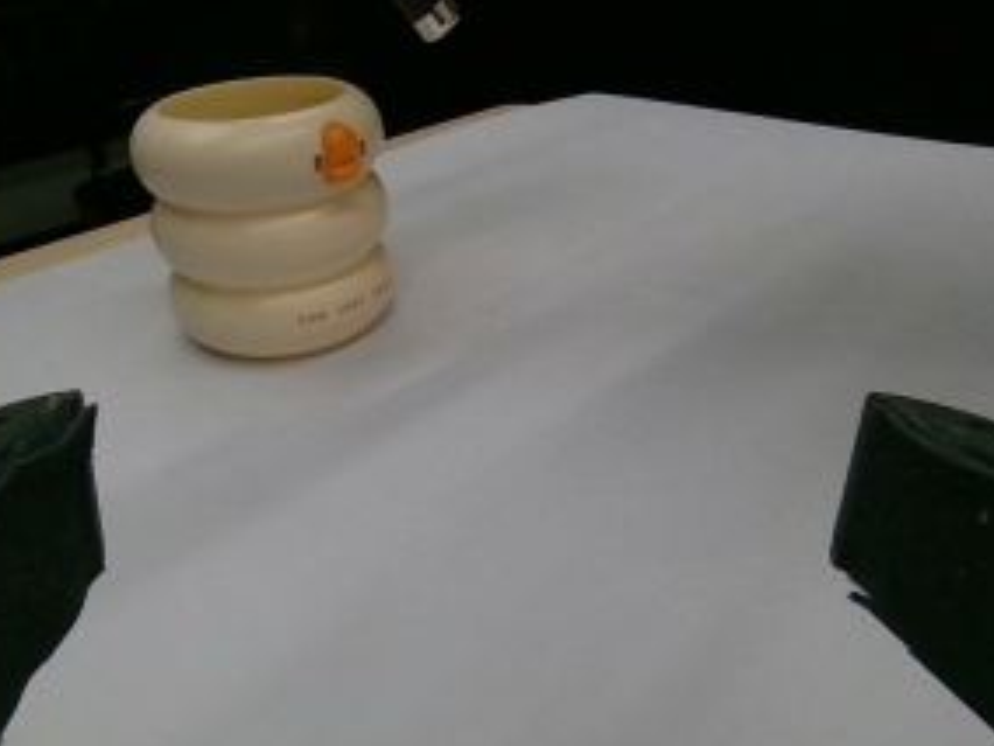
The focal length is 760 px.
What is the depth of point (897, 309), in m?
0.34
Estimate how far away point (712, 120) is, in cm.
60.5
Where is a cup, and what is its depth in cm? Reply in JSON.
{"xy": [257, 148], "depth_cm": 27.7}
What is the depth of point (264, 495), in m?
0.26
